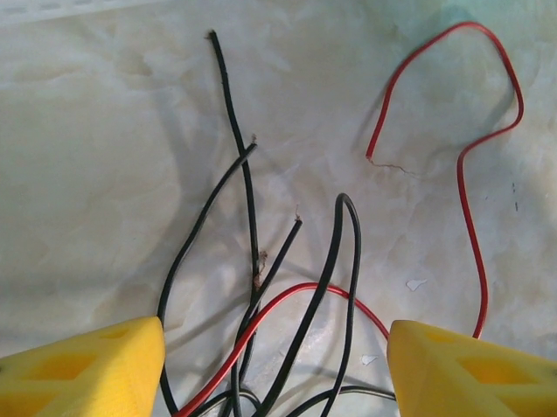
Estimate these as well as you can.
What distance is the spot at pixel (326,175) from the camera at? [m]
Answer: about 0.185 meters
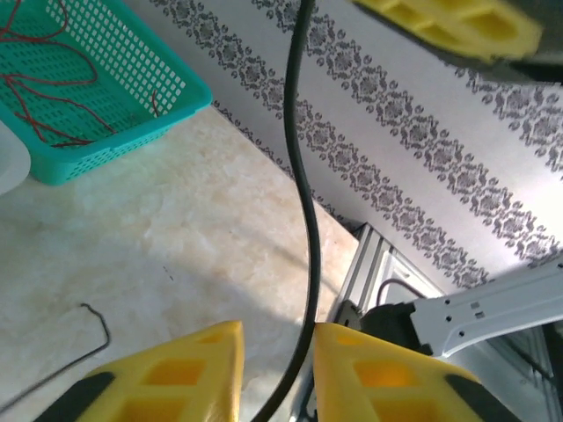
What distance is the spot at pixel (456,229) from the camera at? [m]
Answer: about 0.657 meters
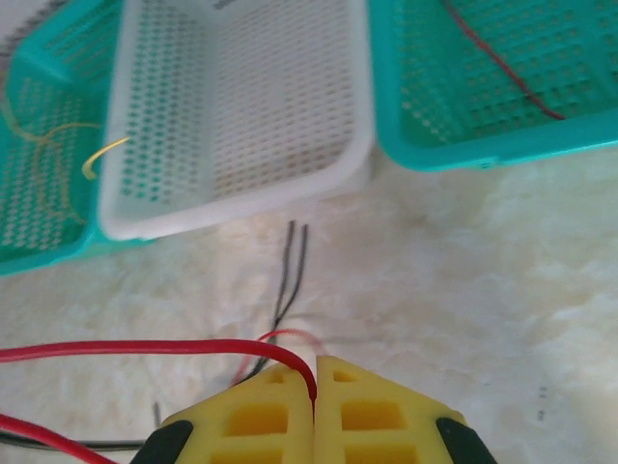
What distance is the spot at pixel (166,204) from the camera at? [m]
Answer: about 0.386 meters
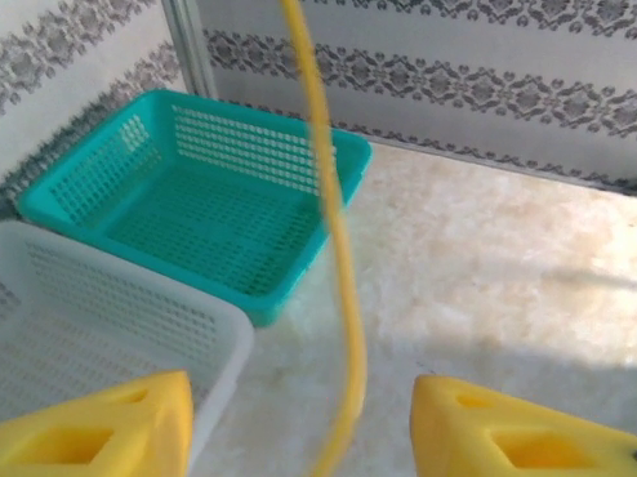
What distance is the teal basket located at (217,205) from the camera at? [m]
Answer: about 0.680 meters
